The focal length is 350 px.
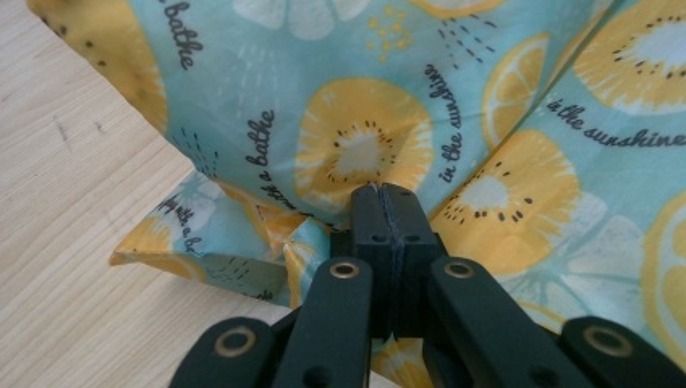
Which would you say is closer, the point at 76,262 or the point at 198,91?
the point at 198,91

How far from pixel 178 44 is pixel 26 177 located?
0.698ft

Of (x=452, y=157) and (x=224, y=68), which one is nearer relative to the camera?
(x=224, y=68)

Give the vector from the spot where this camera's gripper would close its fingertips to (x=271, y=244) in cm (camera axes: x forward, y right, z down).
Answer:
(0.2, -3.3, 0.9)

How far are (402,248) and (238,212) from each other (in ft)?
0.25

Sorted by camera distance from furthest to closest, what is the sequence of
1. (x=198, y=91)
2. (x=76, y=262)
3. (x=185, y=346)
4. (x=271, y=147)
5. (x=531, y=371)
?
(x=76, y=262)
(x=185, y=346)
(x=271, y=147)
(x=198, y=91)
(x=531, y=371)

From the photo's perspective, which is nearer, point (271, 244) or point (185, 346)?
point (271, 244)

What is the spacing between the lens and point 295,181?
0.11m

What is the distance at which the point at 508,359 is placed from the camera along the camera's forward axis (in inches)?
1.92

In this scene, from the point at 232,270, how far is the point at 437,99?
92 millimetres

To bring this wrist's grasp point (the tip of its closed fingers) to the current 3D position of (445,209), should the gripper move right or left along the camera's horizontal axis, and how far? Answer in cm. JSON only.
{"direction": "right", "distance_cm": 2.7}

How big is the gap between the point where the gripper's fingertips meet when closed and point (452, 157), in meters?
0.04

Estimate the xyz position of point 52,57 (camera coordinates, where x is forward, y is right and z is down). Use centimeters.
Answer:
(26.7, -22.3, -10.5)

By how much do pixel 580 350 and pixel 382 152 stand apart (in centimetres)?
6.7

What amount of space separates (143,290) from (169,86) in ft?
0.39

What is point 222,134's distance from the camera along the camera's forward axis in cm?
8.7

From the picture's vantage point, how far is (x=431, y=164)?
0.11 meters

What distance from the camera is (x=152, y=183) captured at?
0.622 feet

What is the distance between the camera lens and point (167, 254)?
12.6 cm

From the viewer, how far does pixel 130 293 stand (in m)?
0.16

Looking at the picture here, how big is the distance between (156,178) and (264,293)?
0.10m

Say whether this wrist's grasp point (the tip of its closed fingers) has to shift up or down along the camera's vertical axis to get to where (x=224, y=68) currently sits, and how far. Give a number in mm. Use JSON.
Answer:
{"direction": "up", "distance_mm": 39}

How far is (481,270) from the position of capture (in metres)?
0.07

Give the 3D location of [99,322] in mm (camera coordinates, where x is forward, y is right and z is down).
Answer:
(158, -111, 58)

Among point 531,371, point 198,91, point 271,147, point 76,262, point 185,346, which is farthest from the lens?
point 76,262

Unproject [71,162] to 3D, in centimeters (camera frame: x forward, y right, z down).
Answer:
(21.0, -16.4, -1.9)

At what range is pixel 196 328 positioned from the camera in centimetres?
14.8
